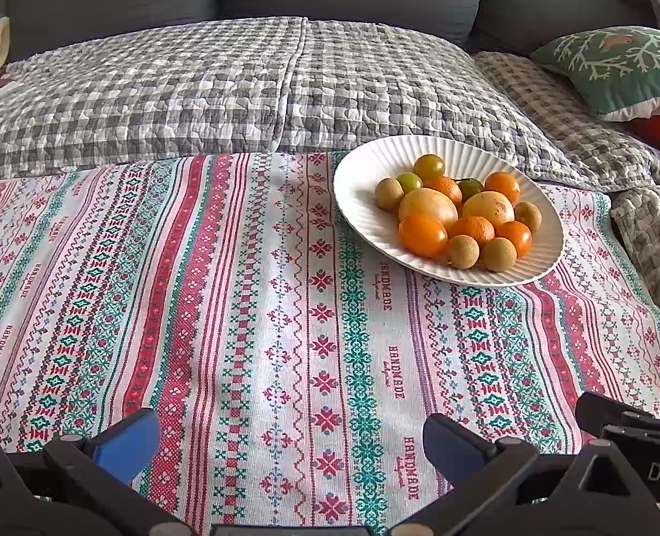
closest between the grey checked quilt at pixel (205, 92) and the patterned cloth at pixel (205, 307) - the patterned cloth
the white ribbed plate at pixel (362, 202) camera depth - 35 cm
the spot at (13, 144) z distance from camera - 41 cm
camera-nearest of the spot at (513, 87) and the spot at (197, 447) - the spot at (197, 447)
estimated 3D distance, the grey checked quilt at pixel (205, 92) to the white ribbed plate at pixel (362, 202) - 24 cm
